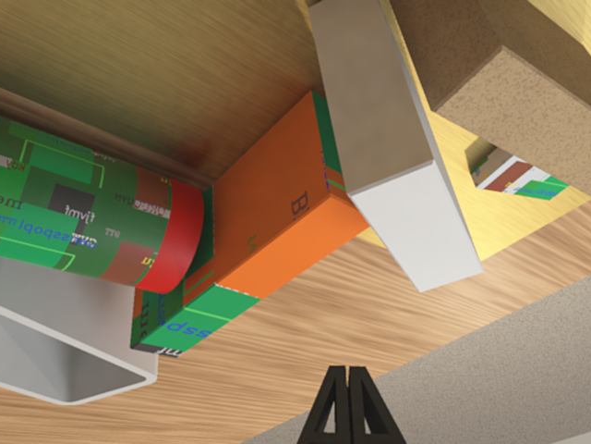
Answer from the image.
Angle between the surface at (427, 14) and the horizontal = 90°
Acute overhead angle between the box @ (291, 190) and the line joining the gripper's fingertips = 48°
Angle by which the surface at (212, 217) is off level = 90°
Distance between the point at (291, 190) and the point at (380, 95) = 0.064 meters
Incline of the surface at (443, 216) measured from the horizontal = 0°
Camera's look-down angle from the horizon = 36°
